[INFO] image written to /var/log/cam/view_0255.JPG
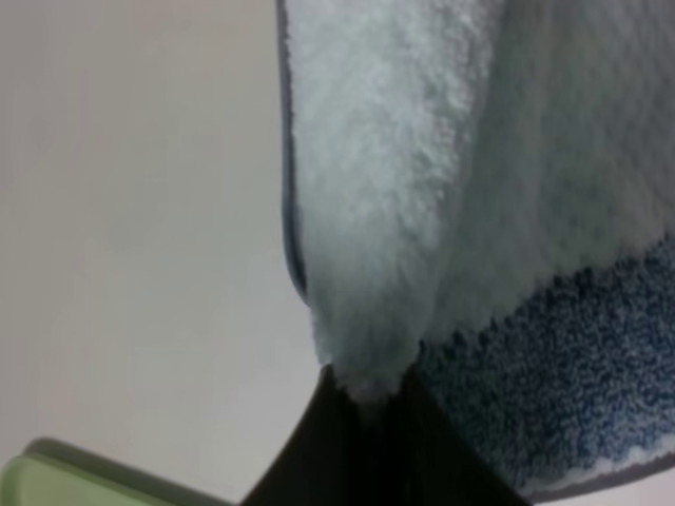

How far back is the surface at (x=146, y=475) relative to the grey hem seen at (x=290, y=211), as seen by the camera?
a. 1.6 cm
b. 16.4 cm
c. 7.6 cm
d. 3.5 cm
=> c
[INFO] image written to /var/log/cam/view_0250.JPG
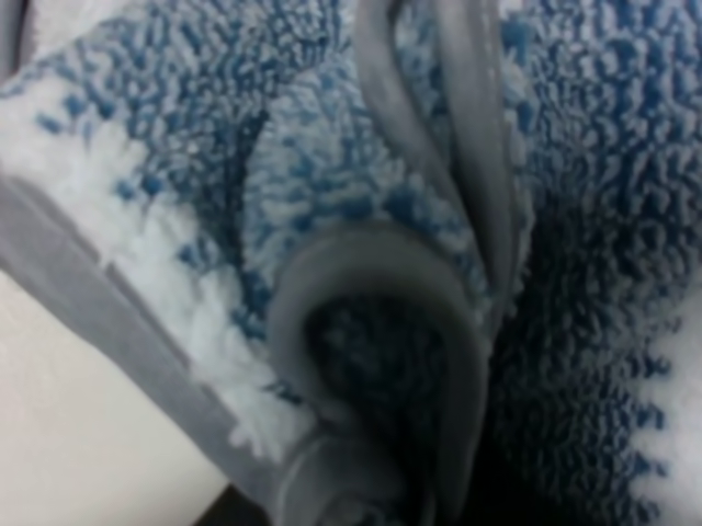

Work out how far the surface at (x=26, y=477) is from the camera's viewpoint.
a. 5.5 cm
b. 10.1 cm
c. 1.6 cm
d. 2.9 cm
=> b
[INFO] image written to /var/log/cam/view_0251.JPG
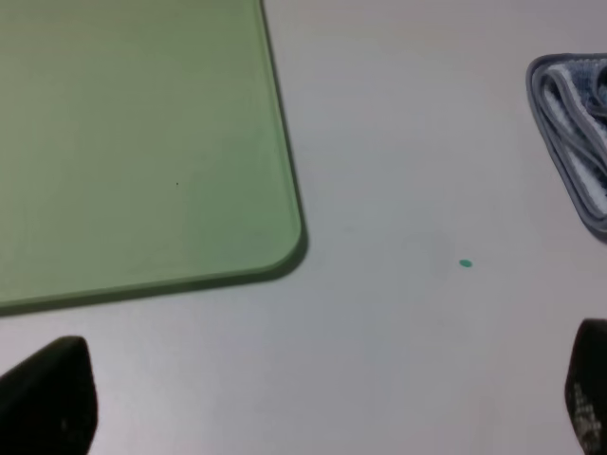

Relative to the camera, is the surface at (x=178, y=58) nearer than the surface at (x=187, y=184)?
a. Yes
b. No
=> b
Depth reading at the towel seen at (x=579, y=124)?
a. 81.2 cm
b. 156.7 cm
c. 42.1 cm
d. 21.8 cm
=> c
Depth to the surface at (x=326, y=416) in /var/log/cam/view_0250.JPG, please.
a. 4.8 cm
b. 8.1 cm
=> b
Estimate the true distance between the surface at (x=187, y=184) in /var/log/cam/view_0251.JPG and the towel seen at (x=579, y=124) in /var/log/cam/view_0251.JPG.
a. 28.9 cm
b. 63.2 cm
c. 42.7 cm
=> a
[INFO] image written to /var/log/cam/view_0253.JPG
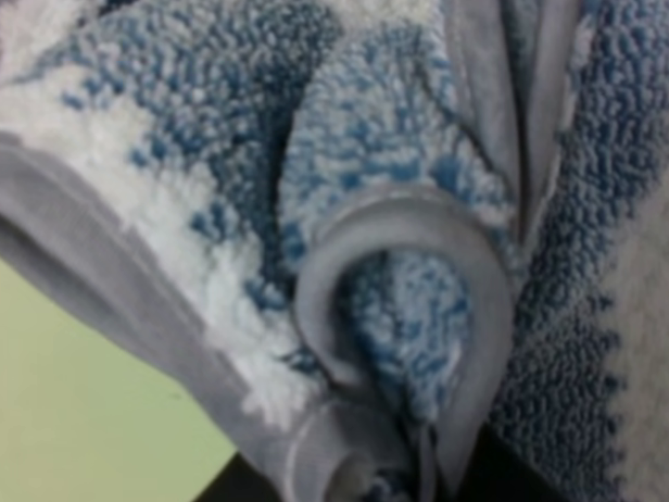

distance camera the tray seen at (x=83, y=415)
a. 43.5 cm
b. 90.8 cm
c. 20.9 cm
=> c
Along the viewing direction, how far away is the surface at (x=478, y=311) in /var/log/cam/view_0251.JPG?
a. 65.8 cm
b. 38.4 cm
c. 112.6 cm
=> b
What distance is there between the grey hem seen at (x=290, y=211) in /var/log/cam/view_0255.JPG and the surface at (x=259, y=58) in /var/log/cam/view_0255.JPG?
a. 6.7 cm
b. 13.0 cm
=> a
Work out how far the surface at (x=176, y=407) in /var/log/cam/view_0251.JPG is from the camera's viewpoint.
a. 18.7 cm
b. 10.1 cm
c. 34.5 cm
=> c
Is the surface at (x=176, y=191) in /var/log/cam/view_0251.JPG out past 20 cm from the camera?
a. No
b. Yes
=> b
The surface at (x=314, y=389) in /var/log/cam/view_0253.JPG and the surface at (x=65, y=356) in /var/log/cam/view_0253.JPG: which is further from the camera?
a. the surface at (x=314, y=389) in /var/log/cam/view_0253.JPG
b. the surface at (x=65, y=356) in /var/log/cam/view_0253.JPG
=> b
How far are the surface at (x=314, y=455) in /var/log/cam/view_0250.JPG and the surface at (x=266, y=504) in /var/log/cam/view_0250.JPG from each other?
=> 0.9 cm
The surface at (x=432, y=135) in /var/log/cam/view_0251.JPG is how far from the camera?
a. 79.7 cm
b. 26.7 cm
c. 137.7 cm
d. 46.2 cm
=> d
